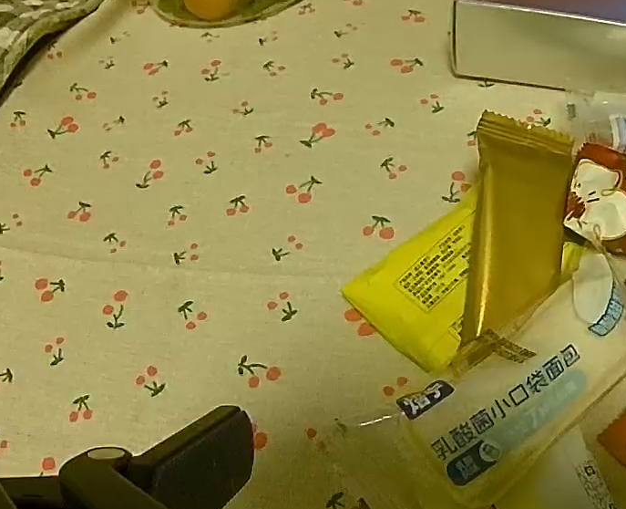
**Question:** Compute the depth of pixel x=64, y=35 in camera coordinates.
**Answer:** Pixel x=64, y=35 sits about 398 millimeters away.

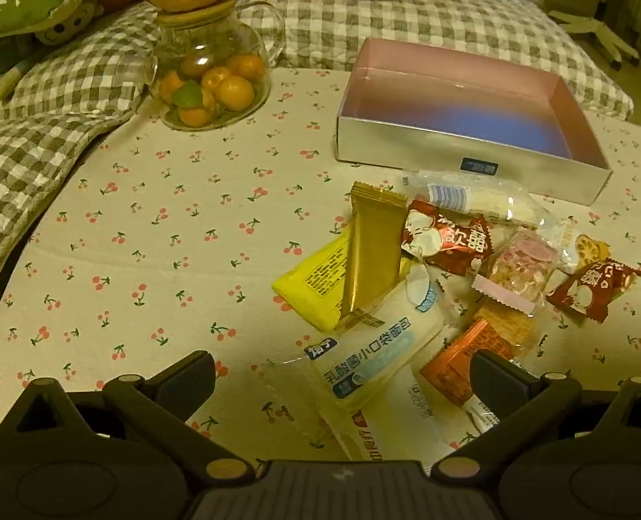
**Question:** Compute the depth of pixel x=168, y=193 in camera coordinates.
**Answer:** Pixel x=168, y=193 sits about 337 millimeters away.

